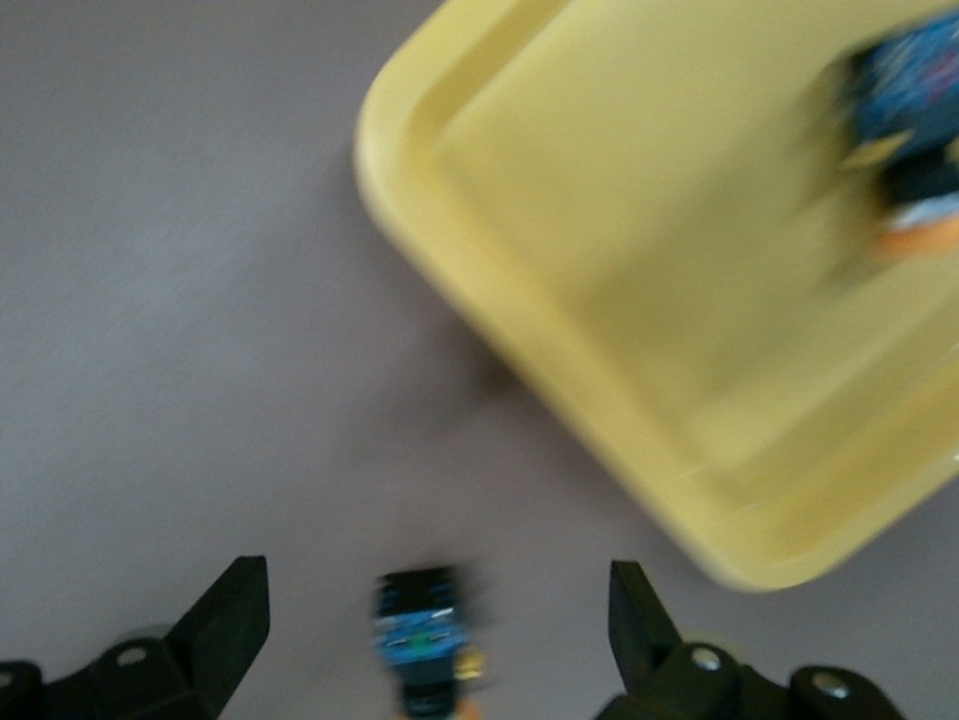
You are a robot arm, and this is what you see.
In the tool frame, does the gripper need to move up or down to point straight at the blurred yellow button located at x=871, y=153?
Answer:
Up
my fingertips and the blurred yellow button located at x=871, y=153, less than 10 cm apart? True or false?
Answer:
False
